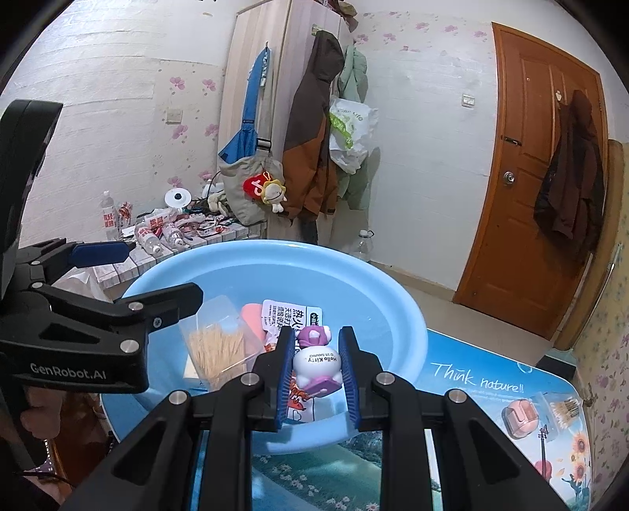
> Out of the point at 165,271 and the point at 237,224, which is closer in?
The closer one is the point at 165,271.
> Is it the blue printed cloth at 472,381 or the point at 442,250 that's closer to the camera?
The nearer one is the blue printed cloth at 472,381.
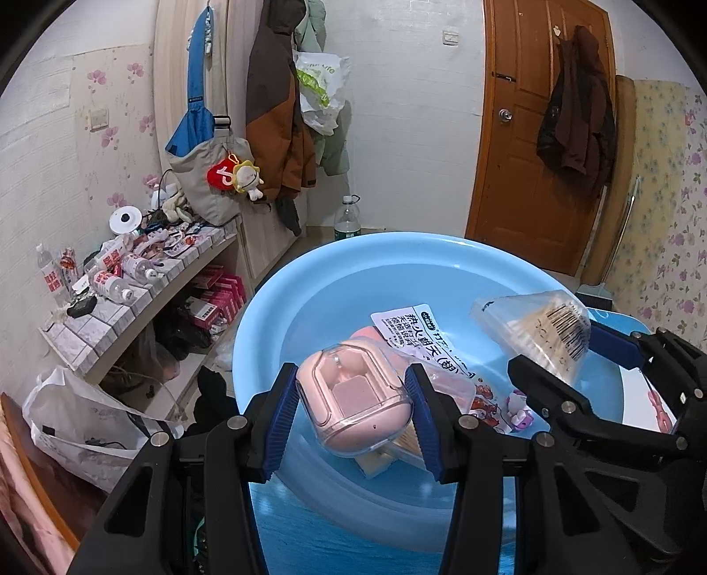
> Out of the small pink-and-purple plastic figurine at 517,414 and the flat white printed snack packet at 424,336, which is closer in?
The closer one is the small pink-and-purple plastic figurine.
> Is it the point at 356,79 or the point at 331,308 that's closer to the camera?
The nearer one is the point at 331,308.
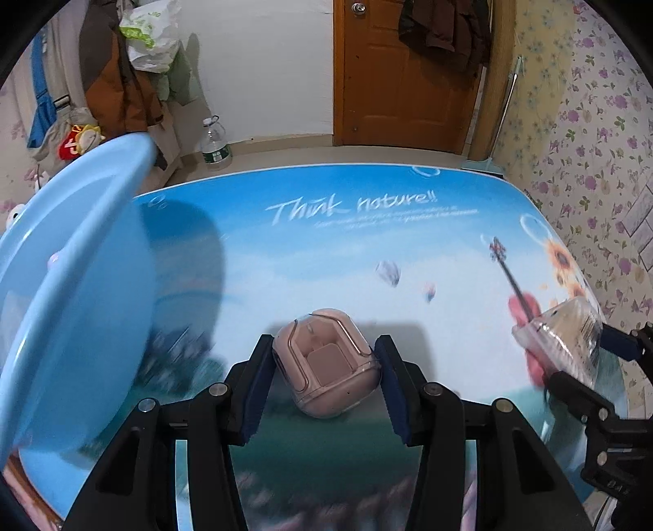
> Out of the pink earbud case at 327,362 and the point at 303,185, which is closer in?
The closer one is the pink earbud case at 327,362.
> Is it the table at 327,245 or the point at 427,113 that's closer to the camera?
The nearer one is the table at 327,245.
